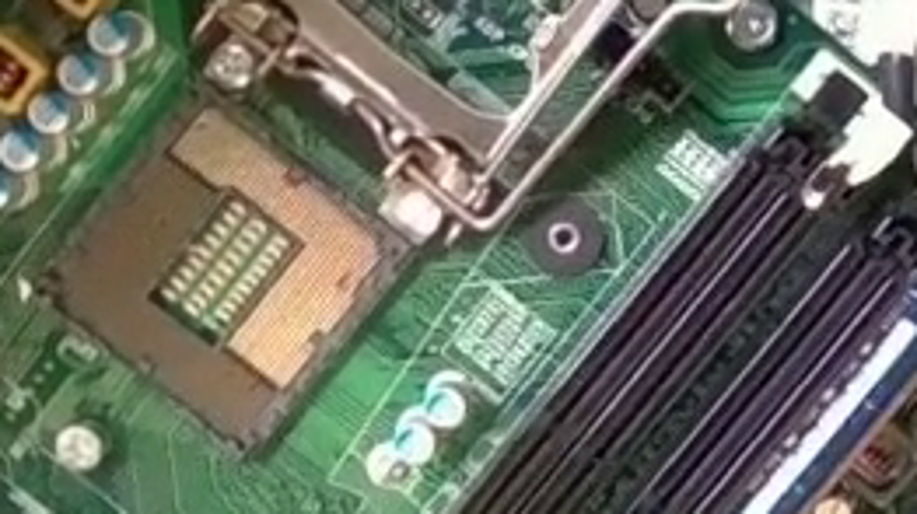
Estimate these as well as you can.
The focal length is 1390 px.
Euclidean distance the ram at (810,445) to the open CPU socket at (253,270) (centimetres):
9
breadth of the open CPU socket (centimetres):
4
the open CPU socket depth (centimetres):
21
